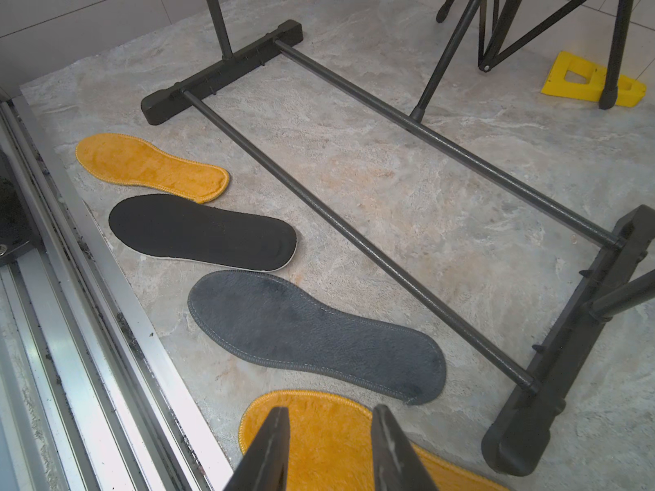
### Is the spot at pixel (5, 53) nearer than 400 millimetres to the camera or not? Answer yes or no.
no

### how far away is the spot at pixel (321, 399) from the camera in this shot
Depth: 24.0 centimetres.

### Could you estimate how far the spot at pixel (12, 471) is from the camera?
21.7 centimetres.

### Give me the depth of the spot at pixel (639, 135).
39.7 centimetres or so.

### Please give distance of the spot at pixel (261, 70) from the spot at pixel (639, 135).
The distance is about 58.6 centimetres.

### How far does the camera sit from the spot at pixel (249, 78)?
Its depth is about 48.9 centimetres.

